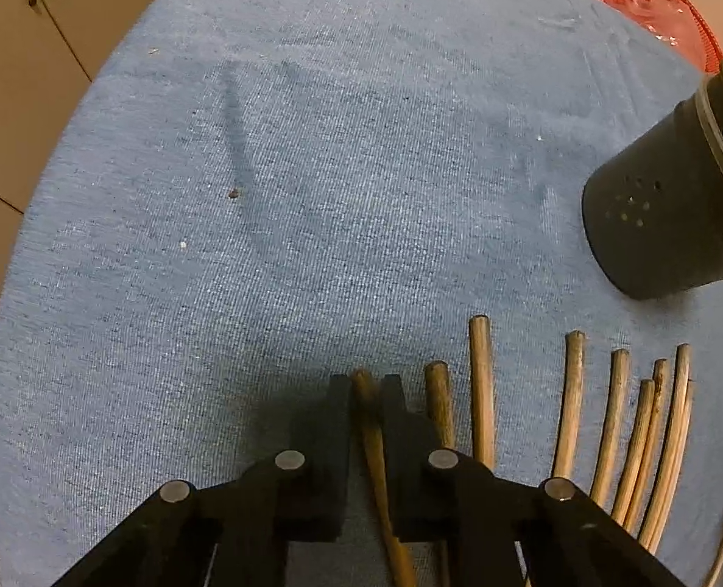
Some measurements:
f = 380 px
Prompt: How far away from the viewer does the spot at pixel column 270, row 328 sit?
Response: approx. 13 centimetres

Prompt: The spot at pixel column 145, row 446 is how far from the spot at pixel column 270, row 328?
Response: approx. 7 centimetres

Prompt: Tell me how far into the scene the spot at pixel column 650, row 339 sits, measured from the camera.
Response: approx. 15 centimetres

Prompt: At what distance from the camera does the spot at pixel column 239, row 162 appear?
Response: approx. 14 centimetres

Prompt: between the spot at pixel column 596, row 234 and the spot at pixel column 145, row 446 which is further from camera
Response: the spot at pixel column 596, row 234

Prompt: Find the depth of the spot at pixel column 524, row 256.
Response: approx. 15 centimetres

